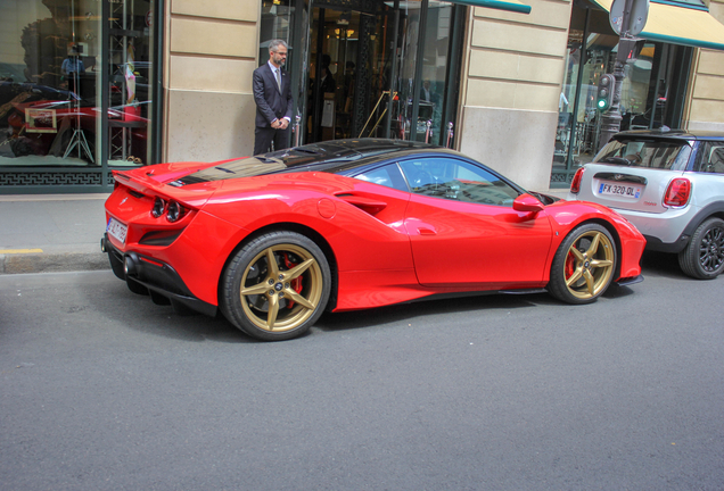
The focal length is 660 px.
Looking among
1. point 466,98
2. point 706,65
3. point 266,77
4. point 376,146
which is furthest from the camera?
point 706,65

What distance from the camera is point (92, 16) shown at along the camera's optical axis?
873 cm

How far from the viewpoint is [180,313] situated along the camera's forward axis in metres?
4.24

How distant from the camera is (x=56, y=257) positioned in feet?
18.6

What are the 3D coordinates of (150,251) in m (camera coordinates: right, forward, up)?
(-1.28, 4.01, -0.04)

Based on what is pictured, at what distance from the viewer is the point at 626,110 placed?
1476 cm

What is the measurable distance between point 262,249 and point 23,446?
1707mm

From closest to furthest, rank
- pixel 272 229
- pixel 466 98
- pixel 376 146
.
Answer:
1. pixel 272 229
2. pixel 376 146
3. pixel 466 98

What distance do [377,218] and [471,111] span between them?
7.65m

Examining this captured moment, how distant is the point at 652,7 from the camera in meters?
13.8

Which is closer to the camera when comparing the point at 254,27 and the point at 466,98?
the point at 254,27

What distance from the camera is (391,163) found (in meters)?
4.76

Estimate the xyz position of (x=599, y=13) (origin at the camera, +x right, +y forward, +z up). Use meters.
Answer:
(4.80, 13.36, 4.71)

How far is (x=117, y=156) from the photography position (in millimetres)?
9188

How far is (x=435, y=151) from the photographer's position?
4992 mm

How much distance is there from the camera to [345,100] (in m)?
12.5

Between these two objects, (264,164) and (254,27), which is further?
(254,27)

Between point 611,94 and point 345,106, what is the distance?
204 inches

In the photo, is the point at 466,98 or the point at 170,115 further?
the point at 466,98

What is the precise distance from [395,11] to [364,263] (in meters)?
8.03

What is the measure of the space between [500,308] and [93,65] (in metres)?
6.52

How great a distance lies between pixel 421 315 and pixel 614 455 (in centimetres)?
212

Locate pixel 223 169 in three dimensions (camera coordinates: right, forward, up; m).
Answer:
(-0.99, 4.73, 0.54)
